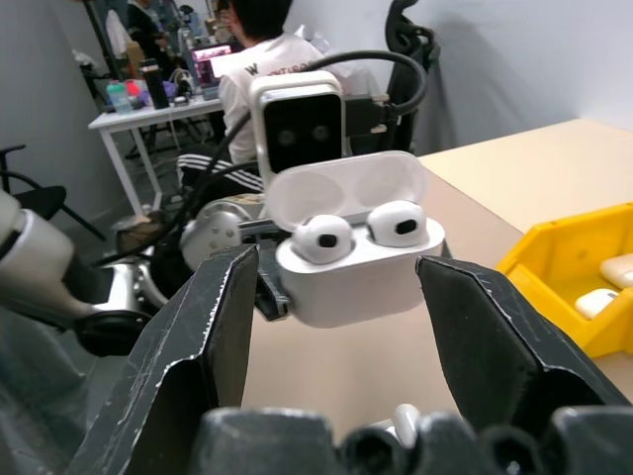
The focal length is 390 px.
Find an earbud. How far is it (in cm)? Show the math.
Location: (397, 223)
Edge pixels: (368, 226), (425, 221)
Size in the image = √((425 − 368)² + (226 − 221)²) = 57 px
Physical size ≈ 2.1 cm
Distance from the camera = focal length × physical size / size in the image = 390 × 2.1 / 57 = 14.4 cm
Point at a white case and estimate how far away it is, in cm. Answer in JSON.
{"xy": [300, 197], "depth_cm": 16.6}
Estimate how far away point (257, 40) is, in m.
1.098
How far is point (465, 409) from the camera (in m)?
0.080
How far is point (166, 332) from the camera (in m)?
0.063
